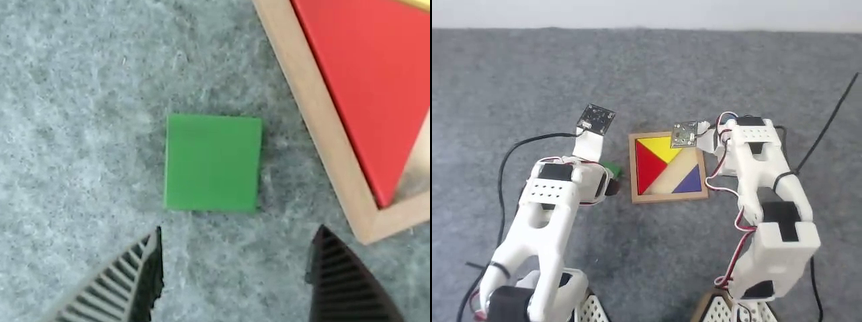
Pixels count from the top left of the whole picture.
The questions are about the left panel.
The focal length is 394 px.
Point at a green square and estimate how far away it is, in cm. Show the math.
Position in the image: (213, 162)
Endpoints: (165, 161), (259, 165)
Apparent size = √((259 − 165)² + (165 − 161)²) = 94 px
Physical size ≈ 3.2 cm
Depth = focal length × physical size / apparent size = 394 × 3.2 / 94 = 13.4 cm
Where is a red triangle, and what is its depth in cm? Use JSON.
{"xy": [373, 68], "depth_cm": 13.0}
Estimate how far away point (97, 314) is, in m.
0.09
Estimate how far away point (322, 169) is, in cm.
14.3
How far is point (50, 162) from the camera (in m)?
0.14
